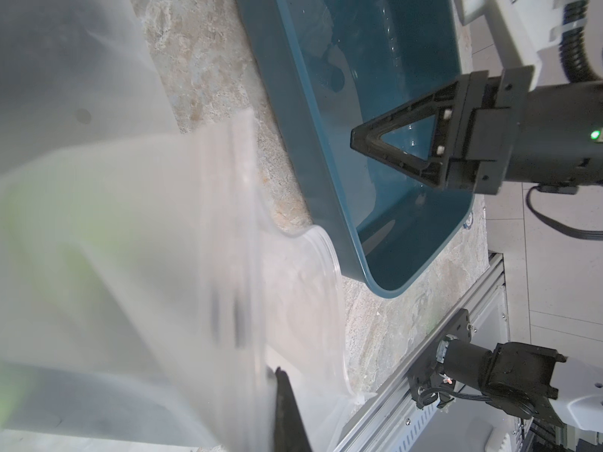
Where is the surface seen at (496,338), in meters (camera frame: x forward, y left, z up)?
(0.634, -0.453, -0.250)

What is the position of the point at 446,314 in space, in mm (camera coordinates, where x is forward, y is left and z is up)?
(489, -263, -154)

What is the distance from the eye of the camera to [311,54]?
27.5 cm

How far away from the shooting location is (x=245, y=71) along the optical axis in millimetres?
228

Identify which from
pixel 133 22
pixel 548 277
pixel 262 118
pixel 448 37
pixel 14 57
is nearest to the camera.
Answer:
pixel 14 57

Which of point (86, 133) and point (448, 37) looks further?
point (448, 37)

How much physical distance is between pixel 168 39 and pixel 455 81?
212 mm

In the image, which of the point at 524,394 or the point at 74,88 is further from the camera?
the point at 524,394

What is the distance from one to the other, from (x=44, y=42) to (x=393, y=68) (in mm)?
366

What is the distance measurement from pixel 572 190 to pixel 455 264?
13.59 inches

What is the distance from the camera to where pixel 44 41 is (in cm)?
14.4

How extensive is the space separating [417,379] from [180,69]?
1.619 ft

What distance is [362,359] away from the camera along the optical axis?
1.119ft

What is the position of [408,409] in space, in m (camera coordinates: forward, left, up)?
(0.407, -0.166, -0.272)

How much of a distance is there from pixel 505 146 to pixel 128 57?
0.26 meters

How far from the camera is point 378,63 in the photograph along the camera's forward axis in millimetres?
343

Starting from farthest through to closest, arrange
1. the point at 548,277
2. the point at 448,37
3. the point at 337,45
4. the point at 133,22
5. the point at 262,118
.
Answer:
the point at 548,277
the point at 448,37
the point at 337,45
the point at 262,118
the point at 133,22

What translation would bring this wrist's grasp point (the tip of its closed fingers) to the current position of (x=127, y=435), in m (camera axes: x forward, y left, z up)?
(0.079, 0.121, -0.094)

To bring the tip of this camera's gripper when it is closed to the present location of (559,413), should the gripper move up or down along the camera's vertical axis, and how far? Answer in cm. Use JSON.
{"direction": "down", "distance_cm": 16.0}

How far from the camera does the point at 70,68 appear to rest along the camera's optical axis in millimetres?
151

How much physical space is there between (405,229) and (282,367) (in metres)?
0.24

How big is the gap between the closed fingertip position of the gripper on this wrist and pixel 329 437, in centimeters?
28.5

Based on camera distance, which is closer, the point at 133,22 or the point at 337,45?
the point at 133,22

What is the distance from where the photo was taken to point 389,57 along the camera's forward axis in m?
0.36

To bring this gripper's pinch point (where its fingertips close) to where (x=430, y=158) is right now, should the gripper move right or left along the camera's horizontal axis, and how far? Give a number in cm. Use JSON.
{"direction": "right", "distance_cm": 11.0}

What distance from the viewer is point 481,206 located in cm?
57.3

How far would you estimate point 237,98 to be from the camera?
224 millimetres
